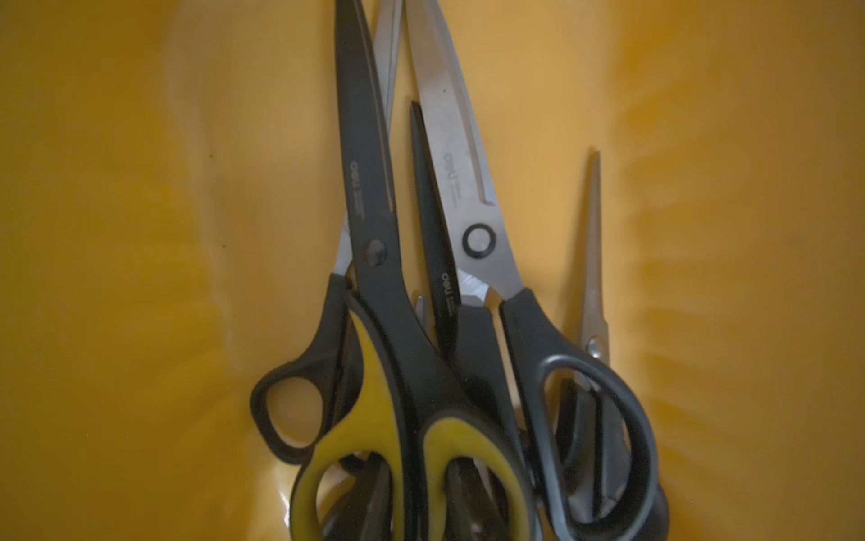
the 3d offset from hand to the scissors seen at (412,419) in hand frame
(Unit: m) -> Left 0.004 m, up 0.013 m and back 0.000 m
